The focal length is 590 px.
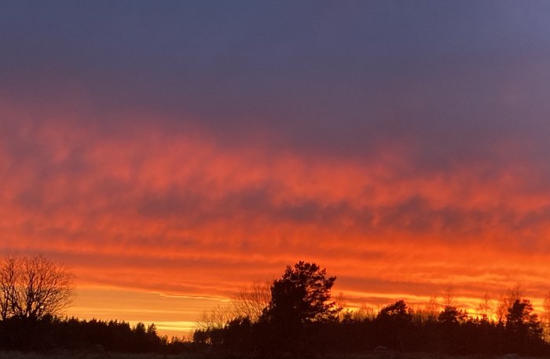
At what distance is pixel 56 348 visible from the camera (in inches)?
2889

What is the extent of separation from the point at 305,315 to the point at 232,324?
32.5ft

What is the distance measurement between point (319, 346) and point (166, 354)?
18.8 m

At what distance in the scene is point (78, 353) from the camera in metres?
66.8

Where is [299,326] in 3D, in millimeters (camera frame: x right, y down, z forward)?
(2516, 14935, 60031)

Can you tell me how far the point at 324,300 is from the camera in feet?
208

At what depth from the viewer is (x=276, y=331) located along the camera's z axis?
59281mm

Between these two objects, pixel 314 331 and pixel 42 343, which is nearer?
pixel 314 331

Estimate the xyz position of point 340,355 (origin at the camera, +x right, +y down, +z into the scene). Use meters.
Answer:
(6.94, 18.63, 62.50)

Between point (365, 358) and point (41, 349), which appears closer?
point (365, 358)

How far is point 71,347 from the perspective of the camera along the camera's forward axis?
75.6 m

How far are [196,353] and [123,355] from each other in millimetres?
8106

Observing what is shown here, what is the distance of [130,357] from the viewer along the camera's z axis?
60.6 meters

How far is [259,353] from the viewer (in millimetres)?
59406

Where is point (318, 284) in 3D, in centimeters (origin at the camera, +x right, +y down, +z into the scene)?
(472, 1140, 6394)

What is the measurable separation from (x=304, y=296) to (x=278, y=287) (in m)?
2.98

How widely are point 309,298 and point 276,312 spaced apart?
13.4 ft

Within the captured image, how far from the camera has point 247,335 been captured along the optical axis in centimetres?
6169

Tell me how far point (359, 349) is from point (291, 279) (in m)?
19.6

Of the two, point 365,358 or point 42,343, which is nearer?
point 365,358

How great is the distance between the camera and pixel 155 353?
68312 millimetres
